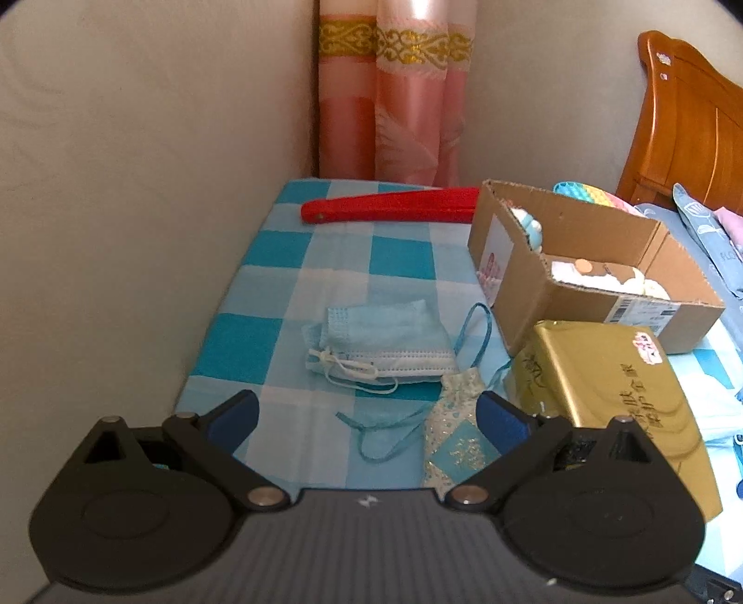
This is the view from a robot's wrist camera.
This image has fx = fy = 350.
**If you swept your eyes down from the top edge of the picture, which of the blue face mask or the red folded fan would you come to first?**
the red folded fan

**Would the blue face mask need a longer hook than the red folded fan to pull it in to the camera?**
no

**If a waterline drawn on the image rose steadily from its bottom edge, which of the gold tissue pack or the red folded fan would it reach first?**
the gold tissue pack

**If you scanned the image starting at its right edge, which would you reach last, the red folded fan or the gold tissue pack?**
the red folded fan

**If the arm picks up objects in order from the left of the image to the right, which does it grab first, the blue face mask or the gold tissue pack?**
the blue face mask

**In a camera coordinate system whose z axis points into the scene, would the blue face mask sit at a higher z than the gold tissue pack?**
yes

